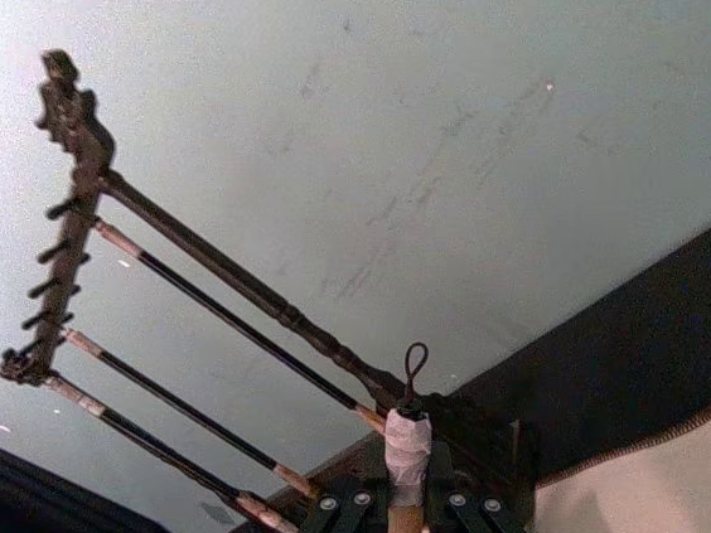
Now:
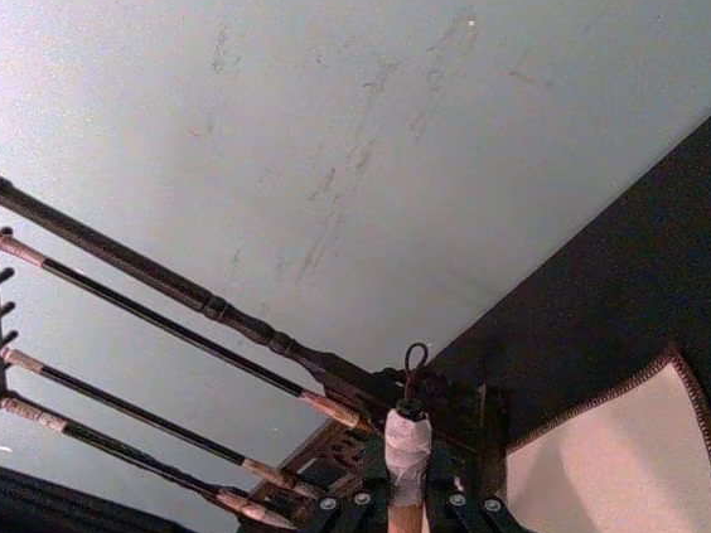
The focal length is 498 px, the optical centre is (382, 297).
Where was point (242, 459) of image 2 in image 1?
[274, 464]
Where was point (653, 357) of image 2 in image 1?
[695, 412]
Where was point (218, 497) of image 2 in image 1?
[238, 500]
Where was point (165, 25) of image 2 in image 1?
[265, 52]
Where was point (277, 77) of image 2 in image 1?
[360, 111]
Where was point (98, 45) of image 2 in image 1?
[198, 61]
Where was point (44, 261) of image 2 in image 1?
[141, 253]
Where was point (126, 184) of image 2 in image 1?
[193, 188]
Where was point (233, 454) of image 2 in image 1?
[266, 457]
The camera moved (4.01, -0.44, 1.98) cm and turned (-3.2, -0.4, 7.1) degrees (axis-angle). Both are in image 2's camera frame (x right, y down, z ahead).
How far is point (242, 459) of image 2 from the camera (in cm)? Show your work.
Same point in image 1: (274, 464)
Lens distortion: small
Corrected for the turn = (274, 464) rotated by (3.2, 0.4, -7.1) degrees = (299, 445)
Shift in x = 299 − 242 = 57 px
Pixels from centre = 299 − 382 = -83 px
Depth = (focal length × move right − pixels from centre × move ahead) ÷ shift = (498 × 4.01 − (-83) × 1.98) ÷ 57 = (1996.98 − (-164.34)) ÷ 57 = 2161.32 ÷ 57 = 37.9 cm
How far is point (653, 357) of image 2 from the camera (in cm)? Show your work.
Same point in image 1: (695, 412)
Lens distortion: small
Corrected for the turn = (695, 412) rotated by (3.2, 0.4, -7.1) degrees = (707, 344)
Shift in x = 707 − 653 = 54 px
Pixels from centre = 707 − 382 = 325 px
Depth = (focal length × move right − pixels from centre × move ahead) ÷ shift = (498 × 4.01 − 325 × 1.98) ÷ 54 = (1996.98 − 643.5) ÷ 54 = 1353.48 ÷ 54 = 25.1 cm
